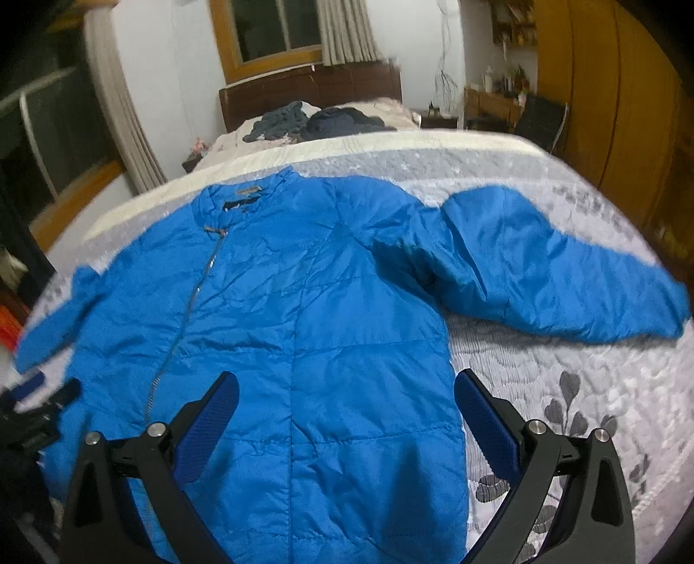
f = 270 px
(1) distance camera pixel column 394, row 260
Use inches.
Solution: 9.3 inches
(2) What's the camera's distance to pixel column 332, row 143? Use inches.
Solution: 21.3 inches
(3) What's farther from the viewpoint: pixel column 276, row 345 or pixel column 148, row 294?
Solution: pixel column 148, row 294
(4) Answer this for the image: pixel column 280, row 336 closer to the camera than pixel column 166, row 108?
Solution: yes
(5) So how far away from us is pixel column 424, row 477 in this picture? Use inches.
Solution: 5.0 inches
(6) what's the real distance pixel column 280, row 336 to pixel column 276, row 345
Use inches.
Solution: 0.4 inches
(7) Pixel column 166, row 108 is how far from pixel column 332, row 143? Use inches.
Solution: 95.3 inches
